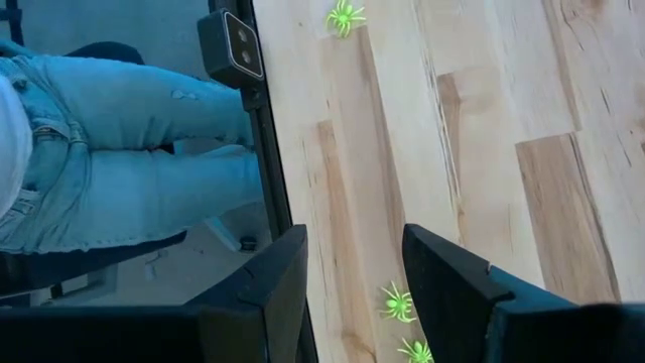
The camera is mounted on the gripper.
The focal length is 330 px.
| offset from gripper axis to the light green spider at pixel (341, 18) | 0.1 cm to the left, 8.7 cm up. |
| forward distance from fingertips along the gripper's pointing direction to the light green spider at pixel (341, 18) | 20.8 cm. |
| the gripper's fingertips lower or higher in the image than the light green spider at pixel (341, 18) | Lower. |
